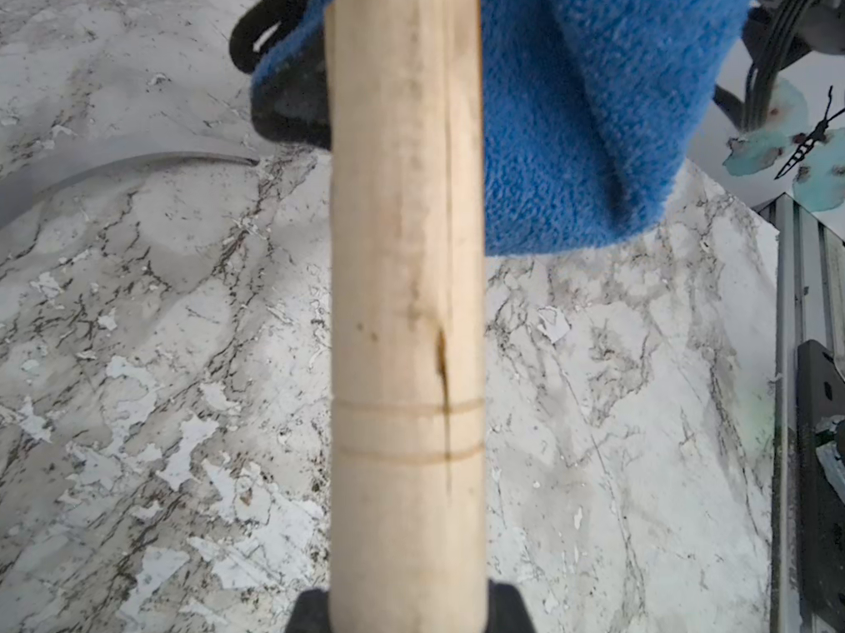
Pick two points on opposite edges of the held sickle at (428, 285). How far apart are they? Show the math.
True span ≈ 1.9 cm
Edges: (332, 286), (485, 285)
Span in pixels = √((485 - 332)² + (286 - 285)²) = 153 px
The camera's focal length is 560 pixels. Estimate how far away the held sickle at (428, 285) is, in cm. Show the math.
Depth = focal length × true span / span in pixels = 560 × 1.9 / 153 = 7.0 cm
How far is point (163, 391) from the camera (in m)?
0.208
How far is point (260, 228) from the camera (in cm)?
26.7
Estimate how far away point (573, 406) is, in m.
0.288
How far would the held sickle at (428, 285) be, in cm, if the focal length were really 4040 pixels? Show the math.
Depth = focal length × true span / span in pixels = 4040 × 1.9 / 153 = 50.2 cm
